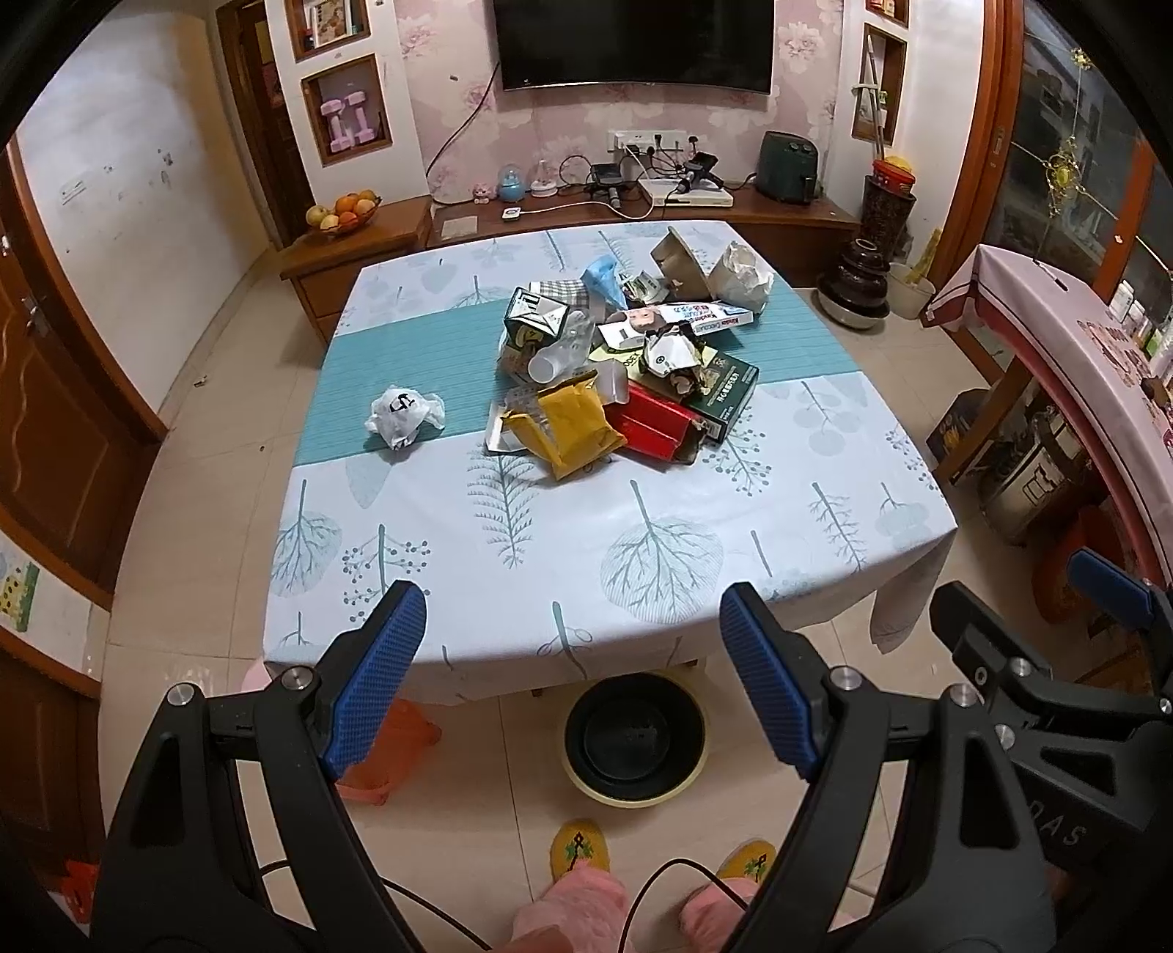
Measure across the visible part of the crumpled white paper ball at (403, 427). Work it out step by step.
Actual span ≈ 6.0 cm
Edge pixels: (399, 450), (412, 388)
Apparent span = √((412 - 399)² + (450 - 388)²) = 63 px
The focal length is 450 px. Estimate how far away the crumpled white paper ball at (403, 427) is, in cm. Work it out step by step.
Distance from the camera = focal length · actual span / apparent span = 450 · 6.0 / 63 = 42.9 cm
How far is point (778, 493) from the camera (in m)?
0.378
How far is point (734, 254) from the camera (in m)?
0.498
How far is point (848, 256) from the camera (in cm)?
161.1
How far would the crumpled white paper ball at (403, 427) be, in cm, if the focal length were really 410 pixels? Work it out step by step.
Distance from the camera = focal length · actual span / apparent span = 410 · 6.0 / 63 = 39.0 cm
